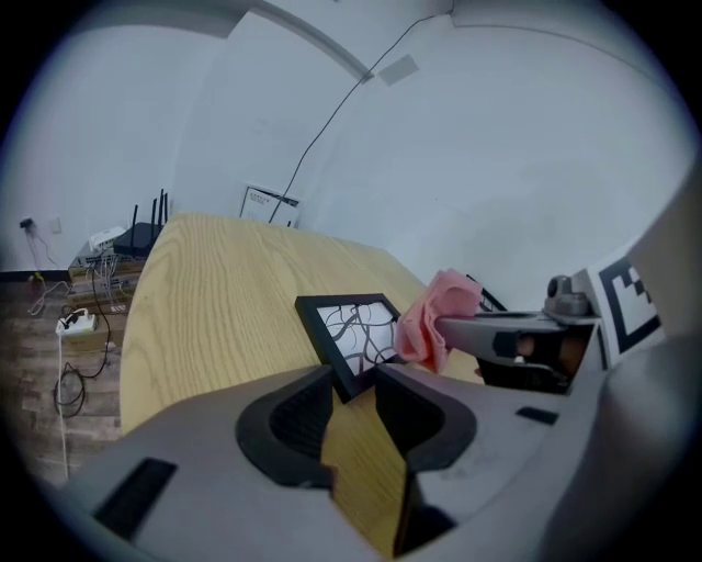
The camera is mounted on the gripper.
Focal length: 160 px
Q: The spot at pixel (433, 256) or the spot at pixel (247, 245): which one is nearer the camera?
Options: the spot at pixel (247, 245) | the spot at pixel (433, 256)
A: the spot at pixel (247, 245)
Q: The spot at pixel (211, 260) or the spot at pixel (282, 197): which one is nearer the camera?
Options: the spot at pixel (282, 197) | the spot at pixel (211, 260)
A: the spot at pixel (211, 260)
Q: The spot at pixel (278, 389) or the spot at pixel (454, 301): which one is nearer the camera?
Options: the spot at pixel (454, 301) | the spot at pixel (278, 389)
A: the spot at pixel (278, 389)
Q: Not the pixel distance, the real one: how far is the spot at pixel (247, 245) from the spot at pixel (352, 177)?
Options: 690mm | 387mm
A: 690mm
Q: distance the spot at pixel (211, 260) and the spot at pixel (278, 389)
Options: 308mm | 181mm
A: 181mm
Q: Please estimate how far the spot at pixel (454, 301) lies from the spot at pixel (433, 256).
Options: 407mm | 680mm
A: 407mm
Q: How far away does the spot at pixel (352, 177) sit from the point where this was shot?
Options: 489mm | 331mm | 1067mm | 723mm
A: 723mm
